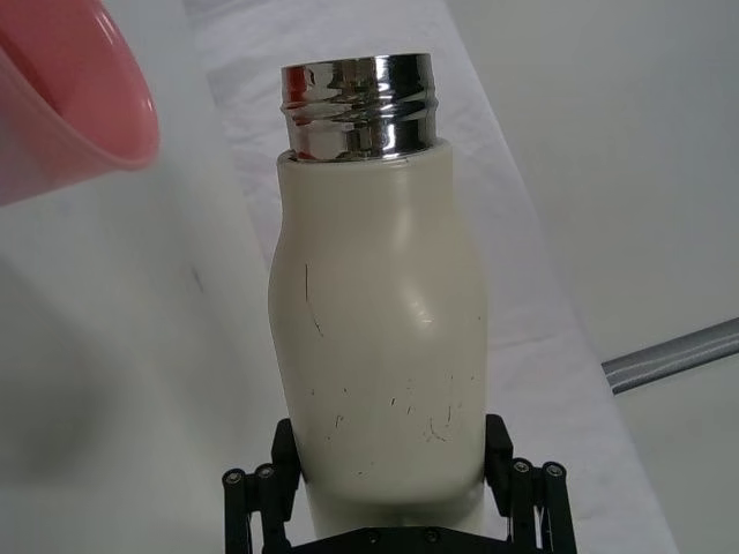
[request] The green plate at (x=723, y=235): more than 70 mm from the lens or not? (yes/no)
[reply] I don't see the green plate anywhere in the frame.
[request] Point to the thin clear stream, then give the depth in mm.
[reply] I can't spot any thin clear stream.
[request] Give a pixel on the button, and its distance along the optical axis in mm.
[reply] There isn't a button in this view.
